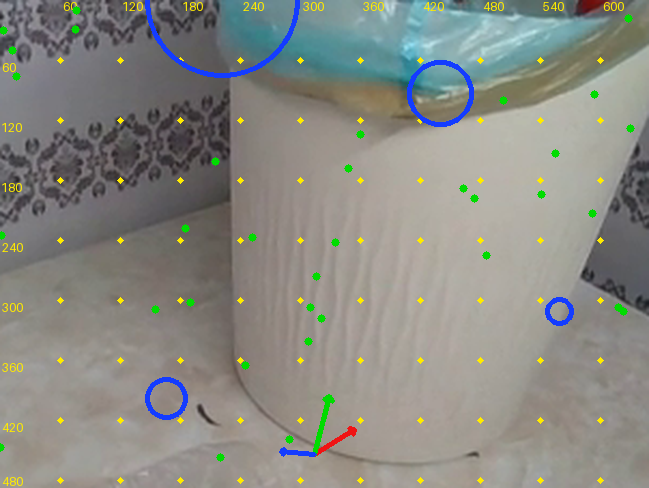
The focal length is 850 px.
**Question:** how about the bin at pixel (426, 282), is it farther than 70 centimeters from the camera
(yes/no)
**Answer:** No

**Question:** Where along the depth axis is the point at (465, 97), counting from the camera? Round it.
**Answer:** 40 centimeters

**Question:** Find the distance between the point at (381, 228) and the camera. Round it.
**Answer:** 45 centimeters

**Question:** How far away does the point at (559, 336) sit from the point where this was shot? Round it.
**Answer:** 70 centimeters

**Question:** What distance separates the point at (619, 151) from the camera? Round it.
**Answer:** 47 centimeters

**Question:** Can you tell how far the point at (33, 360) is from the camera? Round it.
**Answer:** 60 centimeters

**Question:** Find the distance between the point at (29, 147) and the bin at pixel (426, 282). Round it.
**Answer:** 38 centimeters

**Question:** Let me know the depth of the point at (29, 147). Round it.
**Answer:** 68 centimeters

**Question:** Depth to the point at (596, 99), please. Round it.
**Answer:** 42 centimeters

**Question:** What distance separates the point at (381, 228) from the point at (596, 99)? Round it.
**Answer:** 12 centimeters

